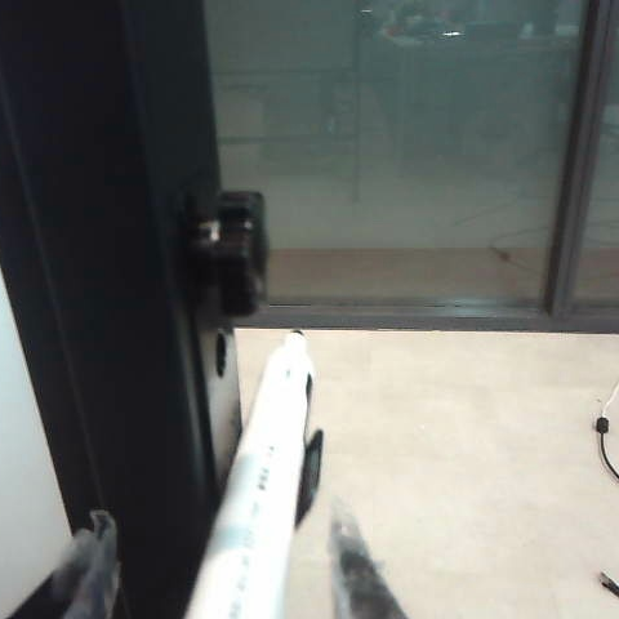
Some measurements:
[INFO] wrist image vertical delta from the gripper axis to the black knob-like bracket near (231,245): up by 0.041m
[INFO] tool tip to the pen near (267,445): 0.029m
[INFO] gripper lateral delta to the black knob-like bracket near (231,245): right by 0.001m
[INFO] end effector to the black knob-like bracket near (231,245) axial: 0.024m
